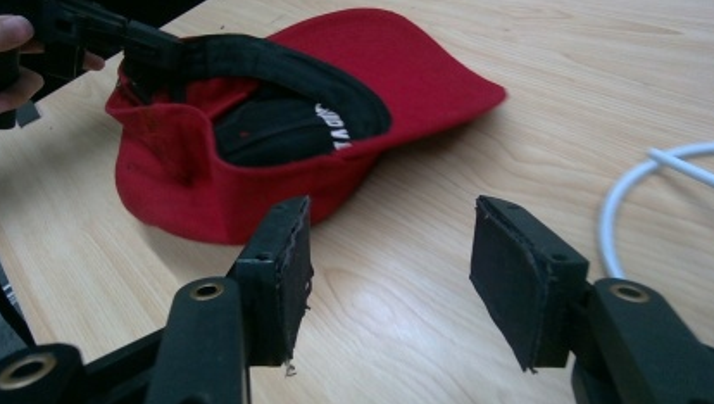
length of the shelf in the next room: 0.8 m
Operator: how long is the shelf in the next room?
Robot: the shelf in the next room is 0.8 m long.
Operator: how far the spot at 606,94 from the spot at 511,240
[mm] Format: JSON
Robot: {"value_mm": 210}
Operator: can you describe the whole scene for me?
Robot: a red cap with a black inner lining is tipped over on a light wood-grain table. two black gripper jaws reach in from the bottom, and a pale cable curves in on the right. at the top left, a hand is holding a black device against the cap.
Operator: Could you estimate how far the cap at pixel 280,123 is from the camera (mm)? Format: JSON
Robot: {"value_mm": 257}
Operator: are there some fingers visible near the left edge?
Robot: yes, at the upper left
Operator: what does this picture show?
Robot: it shows a gripper's black jaws open over a wooden table, with some headwear lying upside down nearby.
